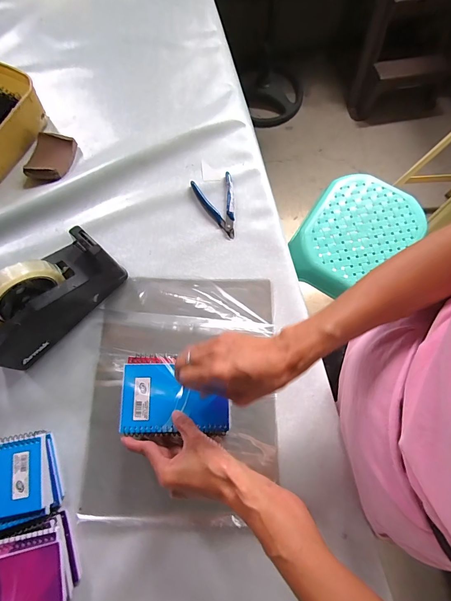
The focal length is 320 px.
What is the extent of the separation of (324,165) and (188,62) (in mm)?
1097

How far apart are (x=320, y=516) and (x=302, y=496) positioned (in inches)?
1.24

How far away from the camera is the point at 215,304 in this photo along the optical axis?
52.1cm

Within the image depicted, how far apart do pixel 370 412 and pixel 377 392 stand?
0.021 metres

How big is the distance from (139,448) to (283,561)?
7.24 inches

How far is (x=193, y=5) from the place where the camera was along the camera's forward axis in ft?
2.329

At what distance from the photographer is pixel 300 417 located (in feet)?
1.473

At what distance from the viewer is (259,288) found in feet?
1.653

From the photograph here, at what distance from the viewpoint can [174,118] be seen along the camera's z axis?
60.6 cm

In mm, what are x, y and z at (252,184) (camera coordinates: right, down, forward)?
(49, -206, 574)

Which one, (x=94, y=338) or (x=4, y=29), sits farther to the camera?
(x=4, y=29)

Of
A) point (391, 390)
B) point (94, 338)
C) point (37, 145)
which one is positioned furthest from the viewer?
point (37, 145)

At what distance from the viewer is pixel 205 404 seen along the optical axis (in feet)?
1.312

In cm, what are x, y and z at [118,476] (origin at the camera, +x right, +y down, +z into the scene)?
(-14.0, 23.0, 42.4)

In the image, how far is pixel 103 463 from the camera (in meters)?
0.430

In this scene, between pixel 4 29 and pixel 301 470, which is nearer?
pixel 301 470

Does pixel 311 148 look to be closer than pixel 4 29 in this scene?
No

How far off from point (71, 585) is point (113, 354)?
0.908ft

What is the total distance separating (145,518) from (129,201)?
468 millimetres

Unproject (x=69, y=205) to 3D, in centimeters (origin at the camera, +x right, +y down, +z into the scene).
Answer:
(-26.0, -15.8, 54.1)

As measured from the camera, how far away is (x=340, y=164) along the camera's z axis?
5.581 ft

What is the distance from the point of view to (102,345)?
1.610ft

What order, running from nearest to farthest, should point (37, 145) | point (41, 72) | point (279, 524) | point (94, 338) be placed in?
1. point (279, 524)
2. point (94, 338)
3. point (37, 145)
4. point (41, 72)
